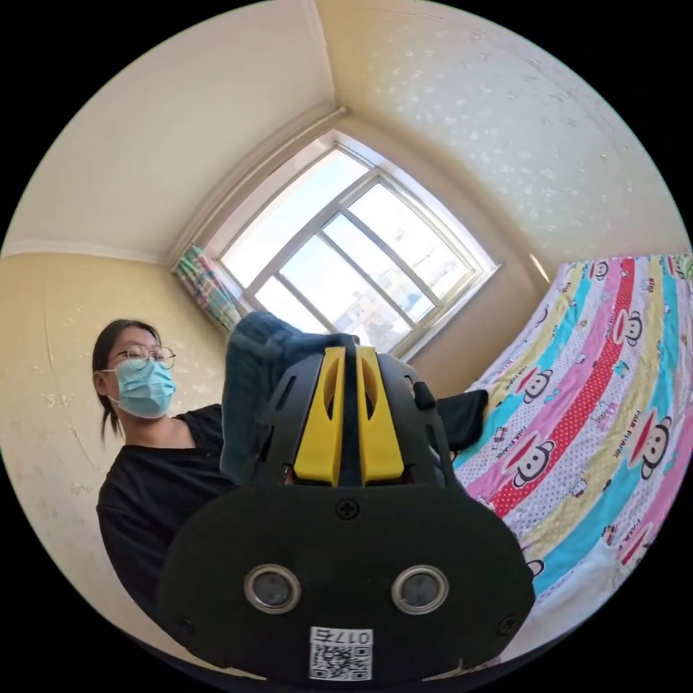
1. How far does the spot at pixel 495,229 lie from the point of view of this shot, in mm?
Approx. 1070 mm.
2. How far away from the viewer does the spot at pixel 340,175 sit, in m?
Approx. 1.394 m.
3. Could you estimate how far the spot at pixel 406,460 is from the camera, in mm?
Approx. 61 mm.
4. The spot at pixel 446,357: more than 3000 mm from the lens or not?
No.
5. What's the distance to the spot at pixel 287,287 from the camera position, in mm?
Approx. 1590 mm.
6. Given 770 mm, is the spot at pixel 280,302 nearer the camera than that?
No.
